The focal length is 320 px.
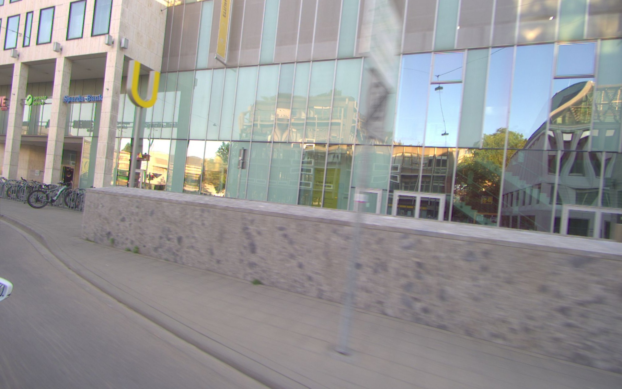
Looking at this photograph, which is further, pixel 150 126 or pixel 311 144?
pixel 150 126

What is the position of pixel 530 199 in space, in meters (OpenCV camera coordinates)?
(28.47, -0.47, 41.80)

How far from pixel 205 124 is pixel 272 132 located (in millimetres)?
5046

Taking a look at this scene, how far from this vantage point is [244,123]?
19.7 metres

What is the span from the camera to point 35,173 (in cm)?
3323

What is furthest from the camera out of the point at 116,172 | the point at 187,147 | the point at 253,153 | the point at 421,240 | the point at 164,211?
the point at 116,172

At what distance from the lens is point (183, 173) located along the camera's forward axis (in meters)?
21.3

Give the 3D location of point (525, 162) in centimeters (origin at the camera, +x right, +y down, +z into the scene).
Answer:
(3023, -552, 4527)

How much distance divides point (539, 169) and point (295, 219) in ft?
142

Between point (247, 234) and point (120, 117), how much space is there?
2373cm

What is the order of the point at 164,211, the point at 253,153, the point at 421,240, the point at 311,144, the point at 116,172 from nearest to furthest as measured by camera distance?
the point at 421,240, the point at 164,211, the point at 311,144, the point at 253,153, the point at 116,172

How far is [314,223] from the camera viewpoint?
4.96 meters

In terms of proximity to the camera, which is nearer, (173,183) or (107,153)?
(107,153)

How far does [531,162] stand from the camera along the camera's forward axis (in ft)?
139

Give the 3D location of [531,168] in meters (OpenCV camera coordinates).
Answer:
(28.93, -4.38, 42.29)

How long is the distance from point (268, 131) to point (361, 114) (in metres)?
16.8

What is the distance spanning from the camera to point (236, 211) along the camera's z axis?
552 centimetres

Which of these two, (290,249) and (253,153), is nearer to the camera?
(290,249)

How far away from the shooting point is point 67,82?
858 inches

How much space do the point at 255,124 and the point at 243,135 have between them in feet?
3.41

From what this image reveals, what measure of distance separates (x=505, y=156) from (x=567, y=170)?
29.9 m

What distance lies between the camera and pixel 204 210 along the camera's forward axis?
5789mm

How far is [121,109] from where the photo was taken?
78.3 ft
